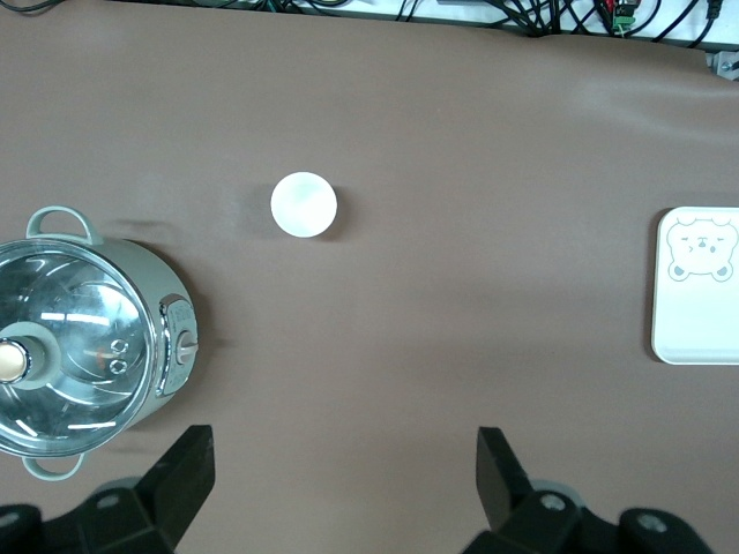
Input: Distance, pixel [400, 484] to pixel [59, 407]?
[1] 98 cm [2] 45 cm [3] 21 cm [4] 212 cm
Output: 2
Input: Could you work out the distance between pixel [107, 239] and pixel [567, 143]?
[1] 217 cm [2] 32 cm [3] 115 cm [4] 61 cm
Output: 4
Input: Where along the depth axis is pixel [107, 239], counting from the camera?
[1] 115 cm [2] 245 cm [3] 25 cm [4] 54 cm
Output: 4
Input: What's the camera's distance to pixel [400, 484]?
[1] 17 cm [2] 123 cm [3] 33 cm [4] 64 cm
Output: 4
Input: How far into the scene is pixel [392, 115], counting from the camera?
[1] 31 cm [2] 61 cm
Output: 2
